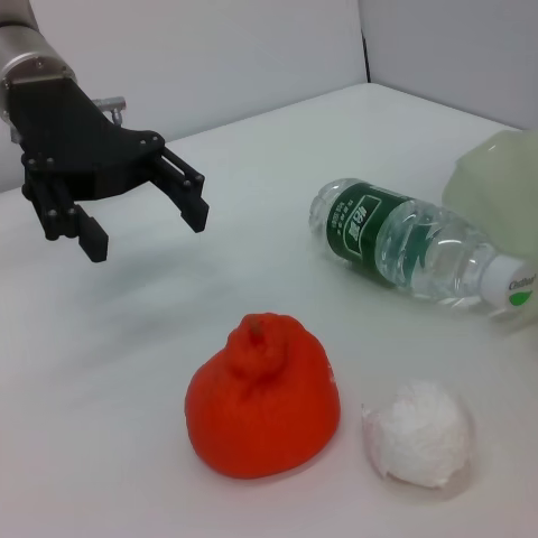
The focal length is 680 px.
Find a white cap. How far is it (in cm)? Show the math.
Location: (509, 277)
Edges: (500, 308), (514, 258)
Size in the image = sqrt((514 - 500)**2 + (308 - 258)**2) = 52 px
True size ~ 3.1 cm
Depth = focal length * true size / size in the image = 680 * 3.1 / 52 = 40.5 cm
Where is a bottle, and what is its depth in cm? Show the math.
Location: (413, 243)
Edges: (403, 288), (441, 207)
Size in the image = sqrt((441 - 403)**2 + (288 - 207)**2) = 89 px
True size ~ 5.9 cm
Depth = focal length * true size / size in the image = 680 * 5.9 / 89 = 45.1 cm
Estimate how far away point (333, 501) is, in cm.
33.1
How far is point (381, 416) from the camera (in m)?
0.33
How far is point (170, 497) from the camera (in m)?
0.35
